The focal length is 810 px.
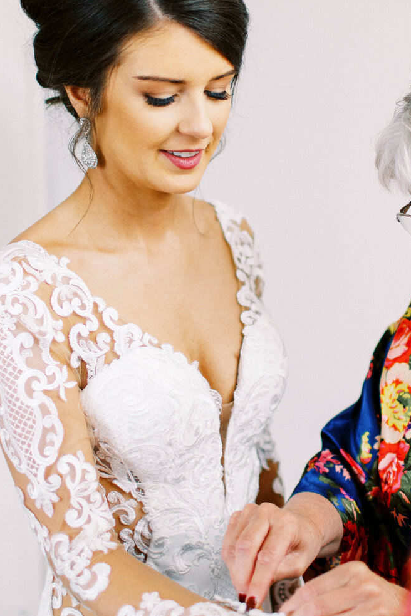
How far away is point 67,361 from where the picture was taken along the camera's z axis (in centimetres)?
116

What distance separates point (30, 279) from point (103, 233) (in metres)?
0.19

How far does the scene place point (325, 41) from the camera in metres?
1.84

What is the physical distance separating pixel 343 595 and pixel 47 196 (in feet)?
4.37

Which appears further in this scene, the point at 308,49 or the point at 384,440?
the point at 308,49

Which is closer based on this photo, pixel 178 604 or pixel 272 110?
pixel 178 604

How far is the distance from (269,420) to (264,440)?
0.24ft

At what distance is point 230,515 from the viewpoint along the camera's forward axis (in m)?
1.30

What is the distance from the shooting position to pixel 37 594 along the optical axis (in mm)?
2213

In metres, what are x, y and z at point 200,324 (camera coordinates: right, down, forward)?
(-0.01, 0.03, 1.37)

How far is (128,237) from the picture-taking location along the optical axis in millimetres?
1327

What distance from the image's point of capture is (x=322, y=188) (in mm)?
1922

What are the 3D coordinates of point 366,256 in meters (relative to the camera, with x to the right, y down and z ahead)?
(0.40, -0.13, 1.96)

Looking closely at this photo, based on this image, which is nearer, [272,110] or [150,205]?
[150,205]

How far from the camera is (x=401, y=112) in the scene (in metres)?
1.16

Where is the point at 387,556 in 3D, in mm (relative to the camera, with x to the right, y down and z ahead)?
(283, 386, 1252)

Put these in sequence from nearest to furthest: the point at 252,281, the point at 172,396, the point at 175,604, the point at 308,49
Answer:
the point at 175,604
the point at 172,396
the point at 252,281
the point at 308,49

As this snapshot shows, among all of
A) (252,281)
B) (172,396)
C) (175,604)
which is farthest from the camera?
(252,281)

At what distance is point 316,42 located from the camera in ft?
6.05

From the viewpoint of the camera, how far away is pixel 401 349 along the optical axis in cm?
127

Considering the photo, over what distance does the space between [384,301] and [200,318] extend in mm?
765

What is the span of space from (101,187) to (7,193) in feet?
2.53

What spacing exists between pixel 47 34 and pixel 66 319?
42cm
